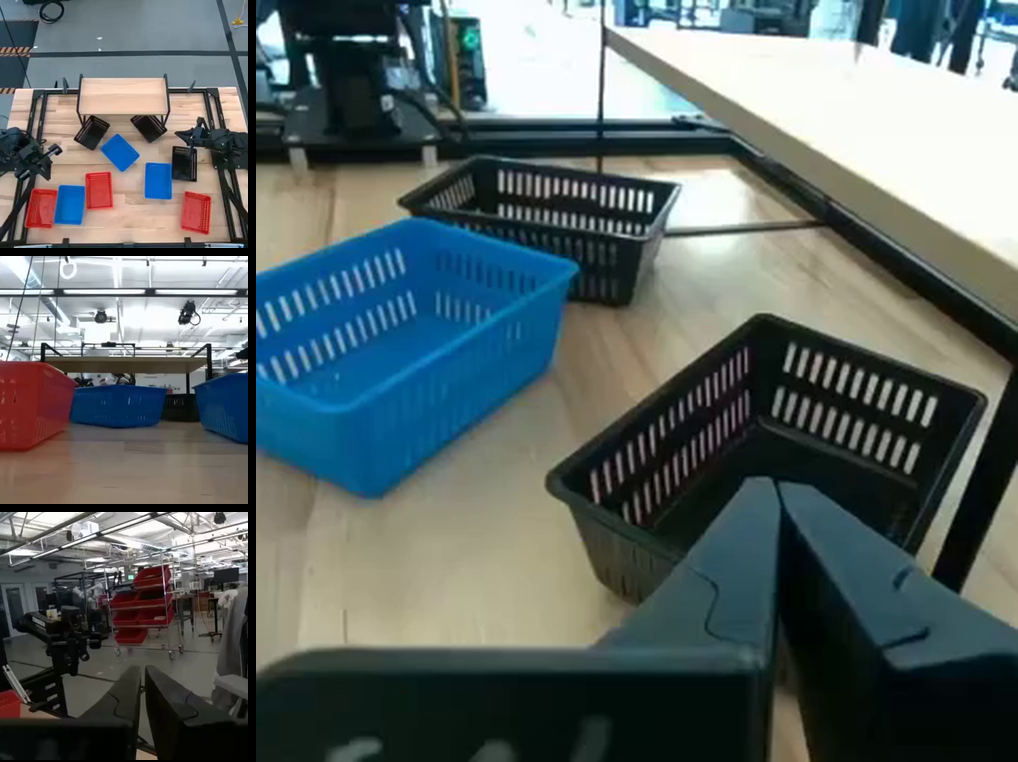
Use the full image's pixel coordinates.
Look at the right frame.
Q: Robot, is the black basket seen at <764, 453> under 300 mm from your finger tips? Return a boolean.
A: True
